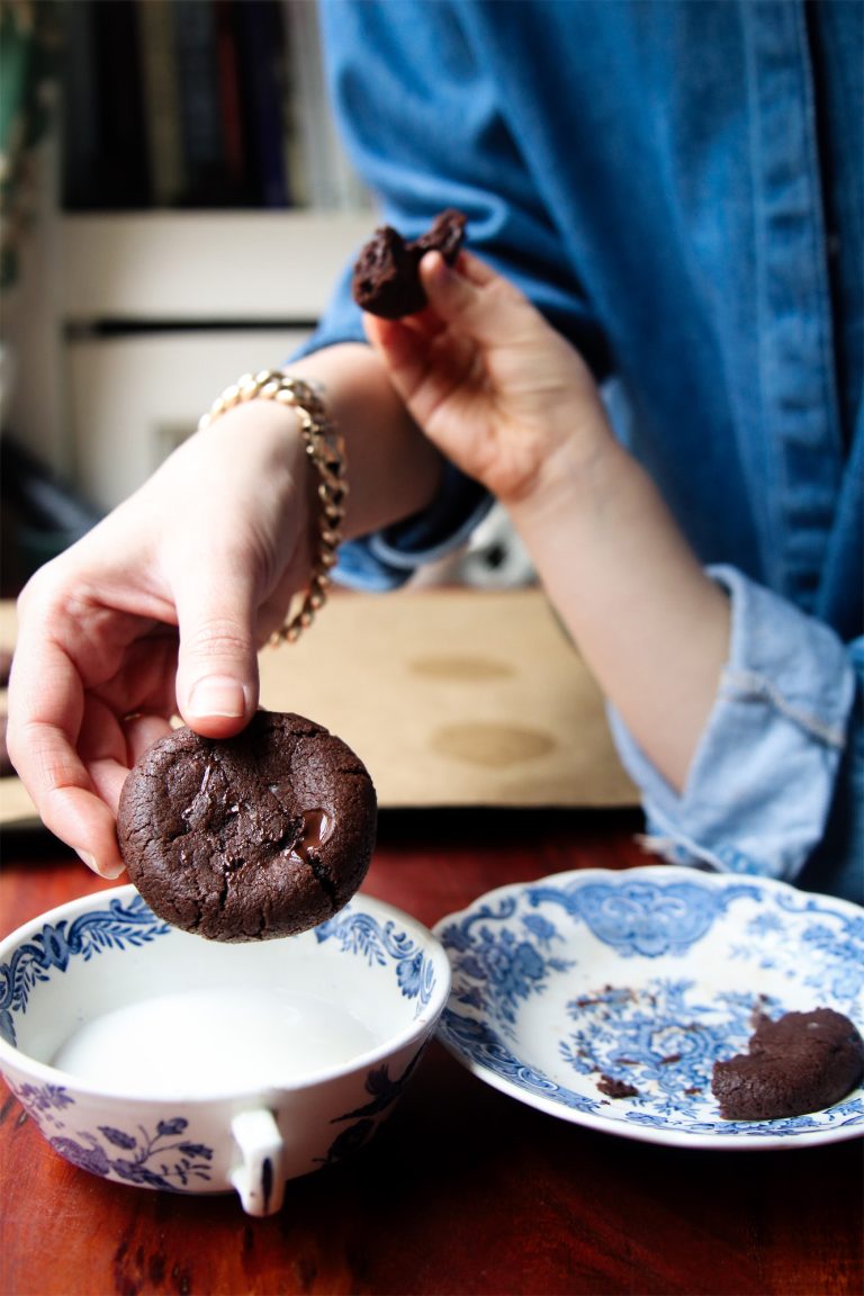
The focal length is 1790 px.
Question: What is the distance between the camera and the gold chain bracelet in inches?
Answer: 19.1

